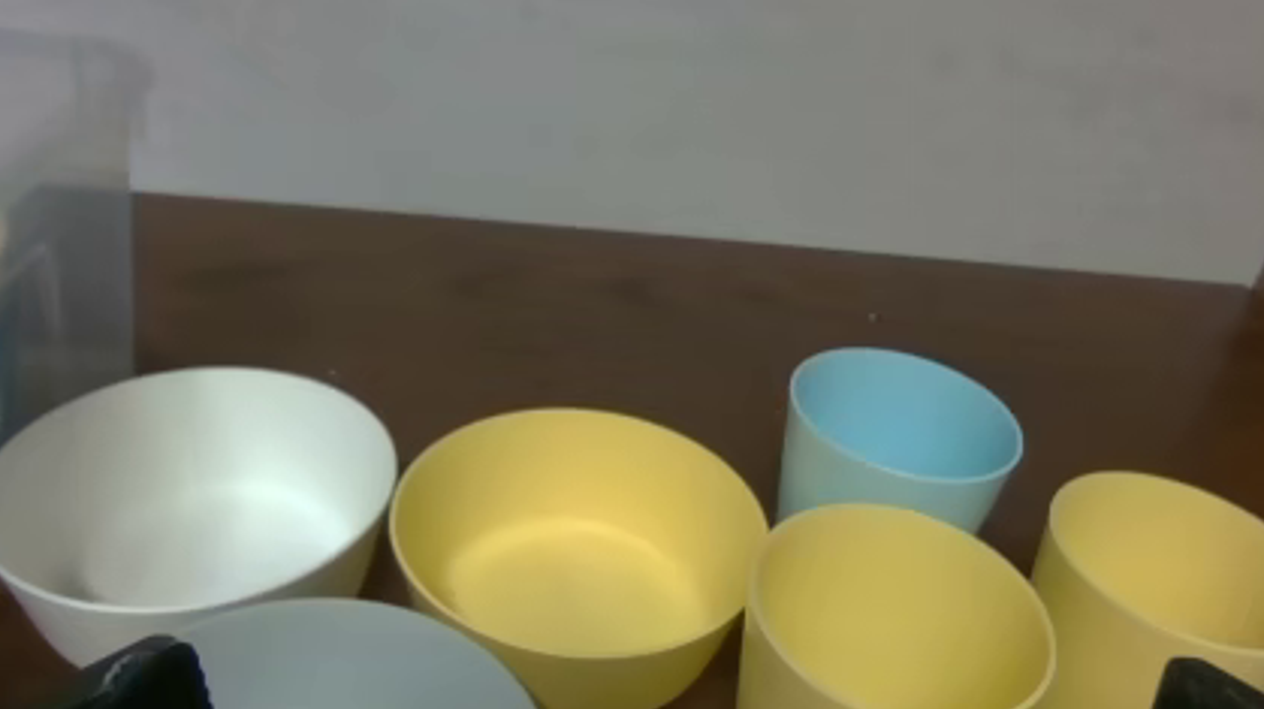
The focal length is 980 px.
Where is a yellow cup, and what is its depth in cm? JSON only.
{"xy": [897, 659], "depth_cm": 28.5}
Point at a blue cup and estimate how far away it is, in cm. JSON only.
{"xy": [903, 435], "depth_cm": 35.5}
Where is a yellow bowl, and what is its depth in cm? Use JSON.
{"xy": [574, 523], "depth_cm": 36.8}
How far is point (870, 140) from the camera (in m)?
0.60
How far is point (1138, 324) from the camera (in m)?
0.61
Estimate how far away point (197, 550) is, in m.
0.33
